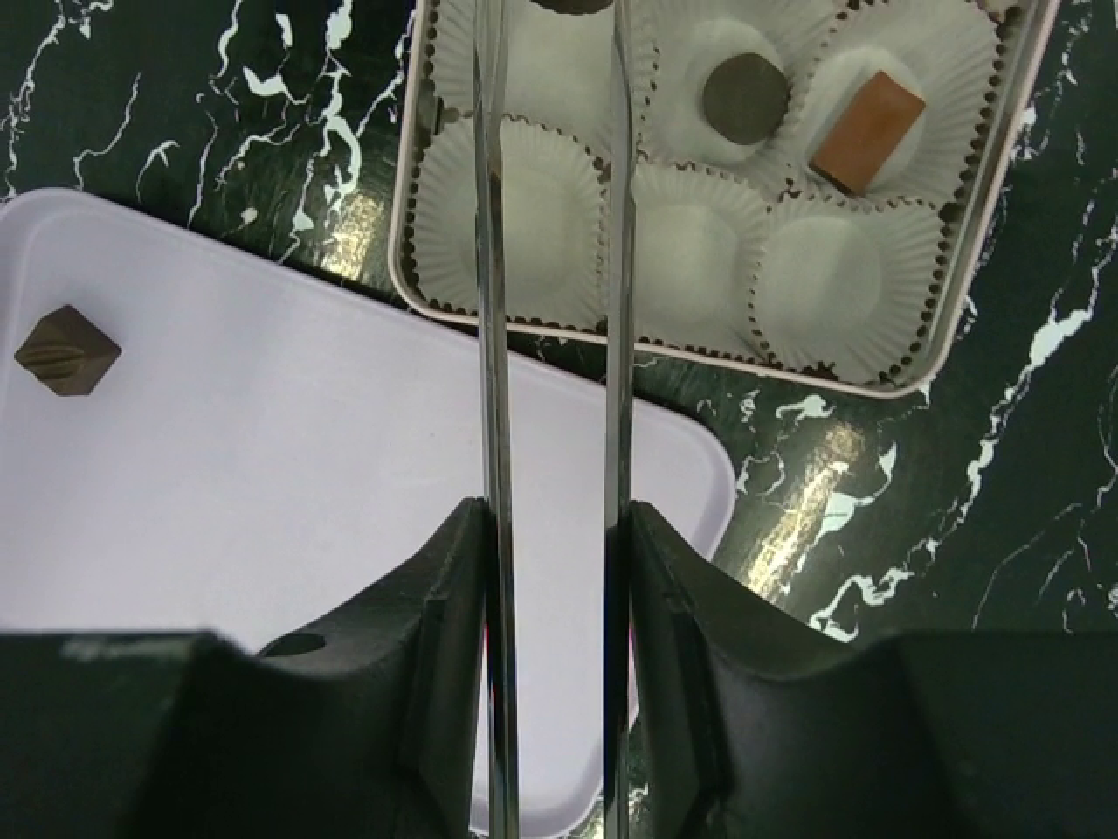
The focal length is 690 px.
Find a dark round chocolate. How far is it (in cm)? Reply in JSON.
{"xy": [746, 88], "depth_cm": 23.3}
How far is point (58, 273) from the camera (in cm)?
26.6
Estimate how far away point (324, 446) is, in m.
0.285
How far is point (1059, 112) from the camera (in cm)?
25.2
